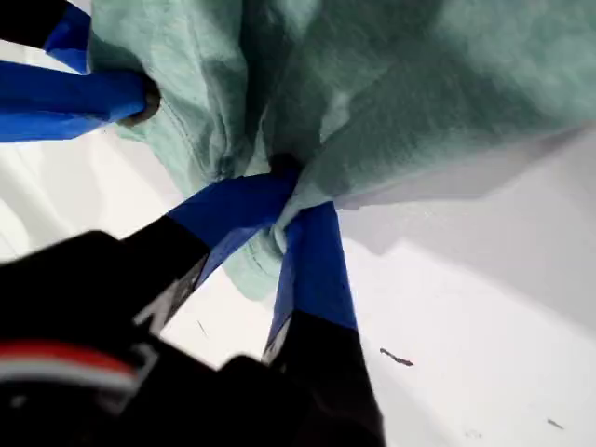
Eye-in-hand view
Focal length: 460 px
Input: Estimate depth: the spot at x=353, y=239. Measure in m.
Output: 0.151 metres, roughly.
